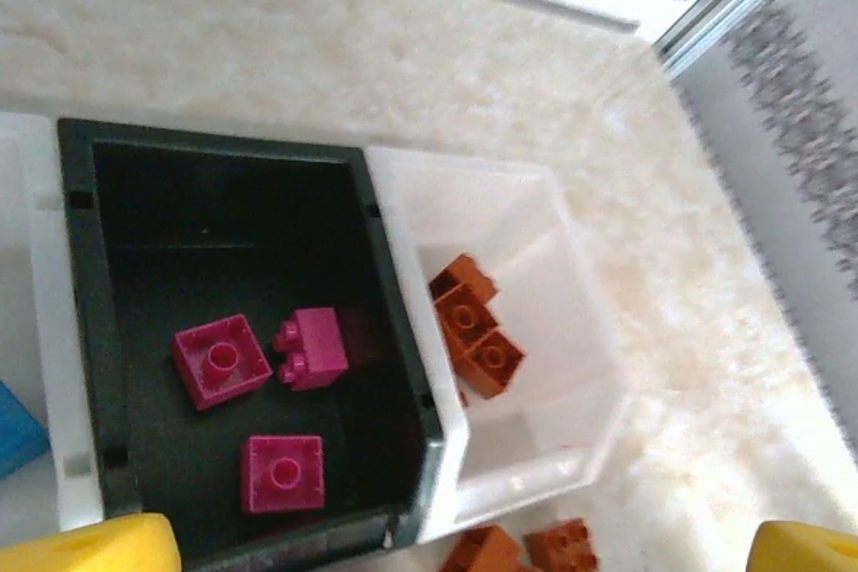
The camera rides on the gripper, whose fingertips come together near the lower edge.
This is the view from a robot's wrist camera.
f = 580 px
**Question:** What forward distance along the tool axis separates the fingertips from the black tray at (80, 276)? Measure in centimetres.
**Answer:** 10.5 centimeters

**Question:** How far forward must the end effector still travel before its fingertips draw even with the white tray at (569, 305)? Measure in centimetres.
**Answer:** 22.9 centimeters

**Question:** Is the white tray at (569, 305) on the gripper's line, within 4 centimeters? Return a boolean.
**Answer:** false

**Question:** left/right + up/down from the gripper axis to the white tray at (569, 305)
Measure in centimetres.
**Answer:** 6.1 centimeters right, 5.3 centimeters down

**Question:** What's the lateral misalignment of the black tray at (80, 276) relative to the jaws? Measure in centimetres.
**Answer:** 12.4 centimeters left

